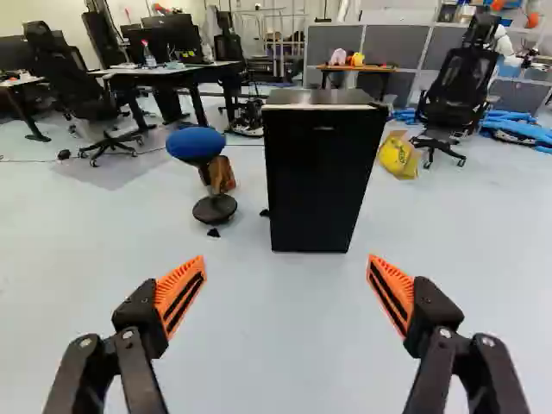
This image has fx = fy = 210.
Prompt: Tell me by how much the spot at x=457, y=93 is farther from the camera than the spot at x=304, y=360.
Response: by 0.938 m

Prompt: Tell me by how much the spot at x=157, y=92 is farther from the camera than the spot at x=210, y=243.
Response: by 1.763 m

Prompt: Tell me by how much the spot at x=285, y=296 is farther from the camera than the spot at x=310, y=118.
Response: by 0.264 m

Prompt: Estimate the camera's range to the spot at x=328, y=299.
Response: The camera is 0.994 m from the spot at x=328, y=299.

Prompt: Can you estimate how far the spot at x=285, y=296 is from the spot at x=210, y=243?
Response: ~0.581 m

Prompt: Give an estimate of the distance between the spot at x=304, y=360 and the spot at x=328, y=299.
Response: ~0.283 m

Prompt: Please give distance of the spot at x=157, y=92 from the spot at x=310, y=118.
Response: Around 3.384 m.

